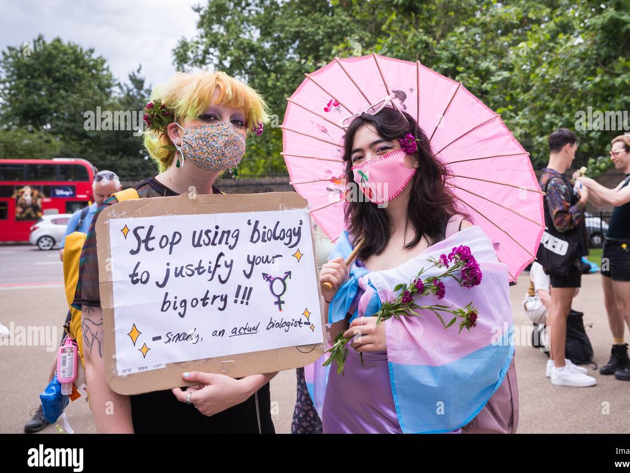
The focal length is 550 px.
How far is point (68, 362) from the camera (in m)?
1.95
